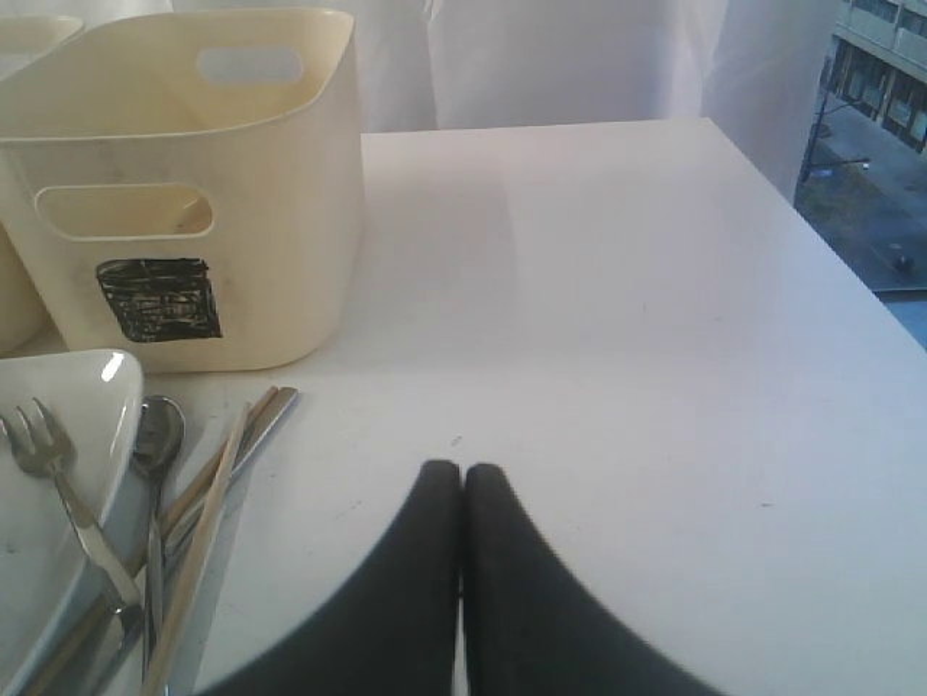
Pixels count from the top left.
- how far to strafe and how far to raise or lower to aim at the wooden chopstick at x=65, y=648
- 14.1 centimeters left, 13.0 centimeters down
- How far does the hand need to go straight ahead to be even with the large square white plate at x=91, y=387?
- 22.0 centimeters
- What direction, left or right, puts the gripper in line with the spoon?
- left
- After going 6.2 centimeters forward, am I still short of the wooden chopstick at x=65, y=648? True or false?
- true
- how much further forward from the gripper tips to the spoon
- 21.0 centimeters
